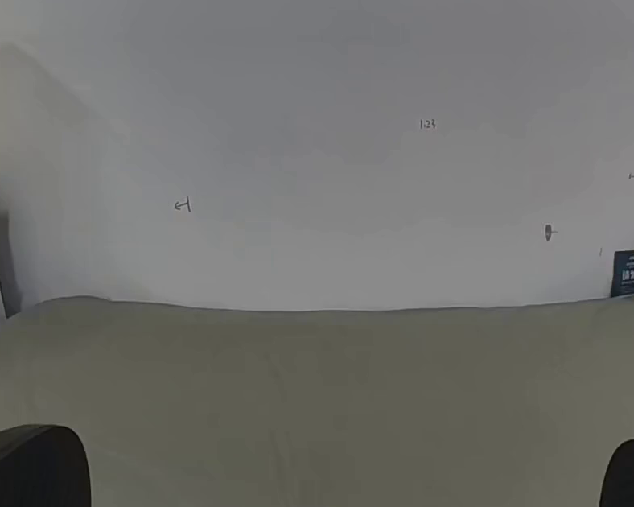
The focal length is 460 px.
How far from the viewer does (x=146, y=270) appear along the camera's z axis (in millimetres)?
1222

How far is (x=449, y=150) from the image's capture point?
1.084m

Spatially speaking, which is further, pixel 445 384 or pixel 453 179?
pixel 453 179

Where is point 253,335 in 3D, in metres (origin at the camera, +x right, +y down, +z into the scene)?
(-0.139, 0.181, 0.989)

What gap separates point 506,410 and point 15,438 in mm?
703

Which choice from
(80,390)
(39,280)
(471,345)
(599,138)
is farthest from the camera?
(39,280)

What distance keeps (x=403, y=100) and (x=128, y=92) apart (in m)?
0.725

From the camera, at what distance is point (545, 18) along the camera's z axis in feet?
3.214

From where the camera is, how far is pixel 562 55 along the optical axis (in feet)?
3.277

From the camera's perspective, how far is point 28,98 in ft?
3.722

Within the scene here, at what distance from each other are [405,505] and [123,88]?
1.150 metres

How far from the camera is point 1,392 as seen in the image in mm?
691

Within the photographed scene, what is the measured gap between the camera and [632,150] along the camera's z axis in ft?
3.407

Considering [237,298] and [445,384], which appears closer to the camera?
[445,384]

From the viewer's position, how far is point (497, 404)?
0.668 m

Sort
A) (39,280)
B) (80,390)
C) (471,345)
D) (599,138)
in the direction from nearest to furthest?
(80,390), (471,345), (599,138), (39,280)

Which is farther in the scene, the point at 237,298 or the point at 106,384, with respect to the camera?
the point at 237,298

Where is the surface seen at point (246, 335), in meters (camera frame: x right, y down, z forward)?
(-0.156, 0.180, 0.991)

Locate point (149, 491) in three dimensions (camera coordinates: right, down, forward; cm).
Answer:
(-21.1, 29.7, 50.0)

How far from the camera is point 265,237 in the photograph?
3.841ft

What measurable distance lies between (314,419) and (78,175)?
0.964 m

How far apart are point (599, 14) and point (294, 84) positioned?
855mm

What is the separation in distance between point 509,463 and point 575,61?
101.1 cm
